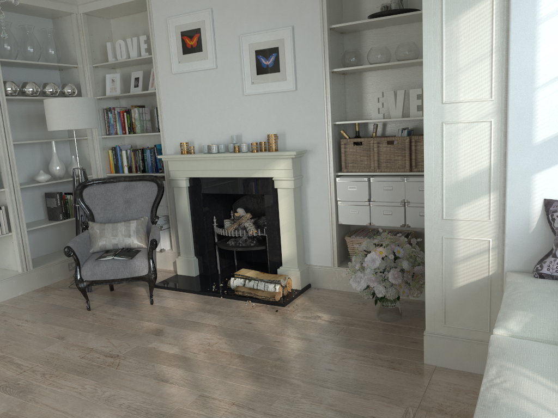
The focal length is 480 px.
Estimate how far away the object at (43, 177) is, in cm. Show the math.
Opposite edges: (33, 178), (51, 176)
Real size ≈ 17.0 cm
Apparent size = √((51 − 33)² + (178 − 176)²) = 18 px
Depth = focal length × real size ÷ apparent size = 480 × 17.0 ÷ 18 = 453.3 cm
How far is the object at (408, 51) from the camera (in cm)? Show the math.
Opposite edges: (394, 51), (419, 51)
Real size ≈ 18.2 cm
Apparent size = 419 − 394 = 25 px
Depth = focal length × real size ÷ apparent size = 480 × 18.2 ÷ 25 = 349.4 cm
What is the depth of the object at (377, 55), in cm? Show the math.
Opposite edges: (367, 55), (391, 55)
Real size ≈ 18.4 cm
Apparent size = 391 − 367 = 24 px
Depth = focal length × real size ÷ apparent size = 480 × 18.4 ÷ 24 = 368.0 cm
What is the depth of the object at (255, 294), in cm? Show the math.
Opposite edges: (234, 293), (282, 294)
Real size ≈ 38.6 cm
Apparent size = √((282 − 234)² + (294 − 293)²) = 48 px
Depth = focal length × real size ÷ apparent size = 480 × 38.6 ÷ 48 = 386.0 cm
